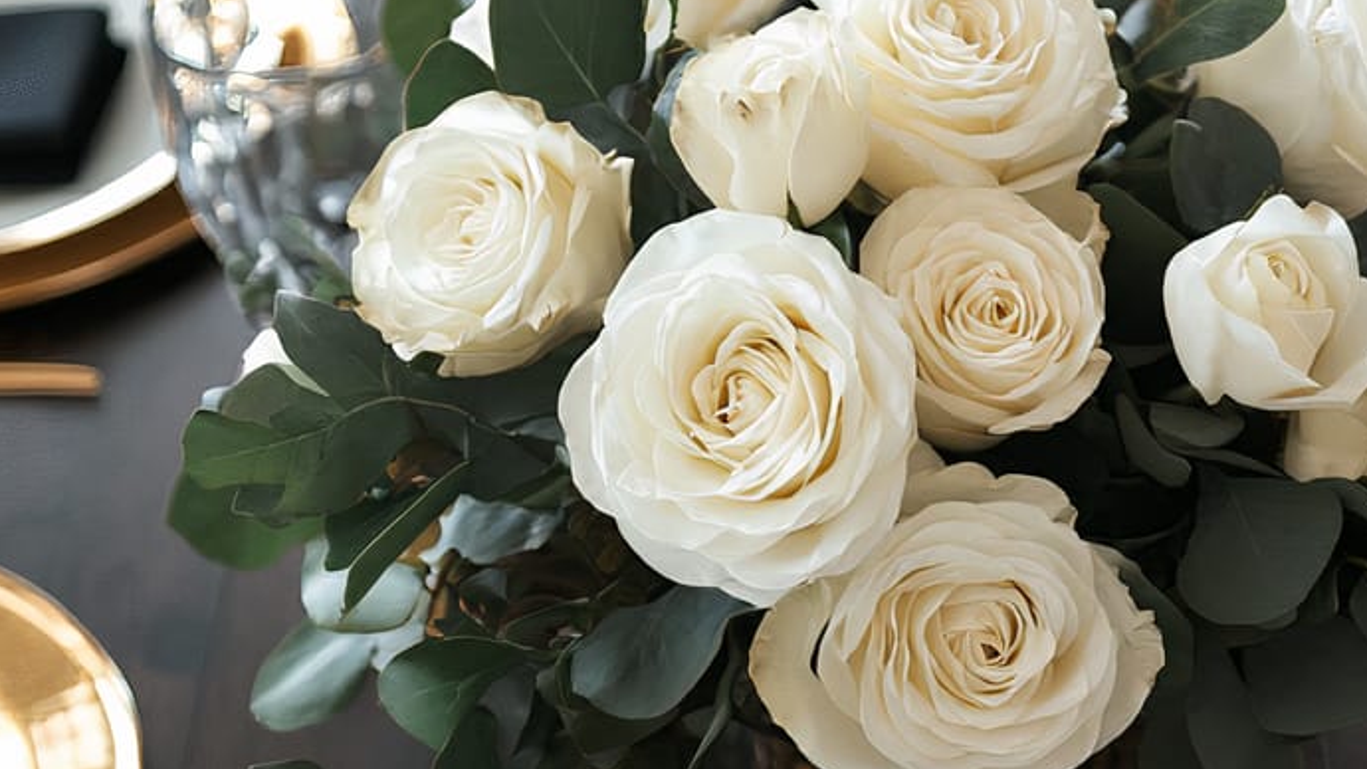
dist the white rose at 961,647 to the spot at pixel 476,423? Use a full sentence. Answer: The actual distance between the white rose at 961,647 and the spot at pixel 476,423 is close to 14.2 centimeters.
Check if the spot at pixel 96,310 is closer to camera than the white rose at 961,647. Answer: No
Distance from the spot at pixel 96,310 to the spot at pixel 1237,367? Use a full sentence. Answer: Going straight from the spot at pixel 1237,367 to the spot at pixel 96,310 covers 53.1 centimeters.
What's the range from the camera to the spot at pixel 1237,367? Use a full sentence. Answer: The photo places the spot at pixel 1237,367 at a depth of 79.9 centimeters.
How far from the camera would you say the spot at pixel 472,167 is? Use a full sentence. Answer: The spot at pixel 472,167 sits 81.6 centimeters from the camera.
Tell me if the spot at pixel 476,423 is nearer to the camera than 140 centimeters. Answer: Yes
